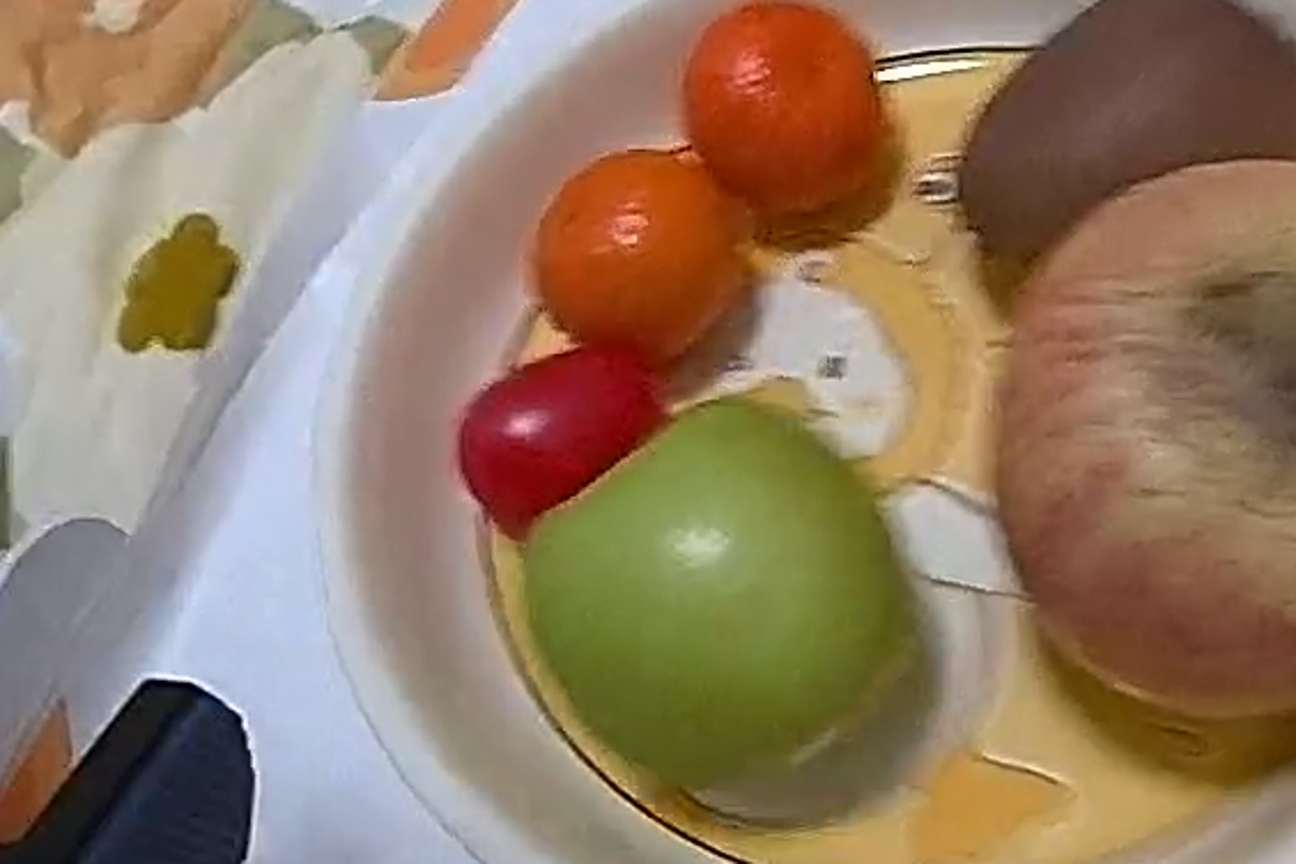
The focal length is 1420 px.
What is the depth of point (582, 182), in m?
0.24
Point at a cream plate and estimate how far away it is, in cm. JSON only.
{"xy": [456, 566], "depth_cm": 22.6}
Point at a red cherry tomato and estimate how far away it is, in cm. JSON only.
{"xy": [559, 428], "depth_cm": 21.8}
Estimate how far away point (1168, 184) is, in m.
0.17
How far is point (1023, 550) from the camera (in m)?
0.17
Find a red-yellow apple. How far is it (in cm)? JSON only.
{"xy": [1260, 428], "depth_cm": 15.3}
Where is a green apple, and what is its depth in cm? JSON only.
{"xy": [720, 623], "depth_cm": 17.3}
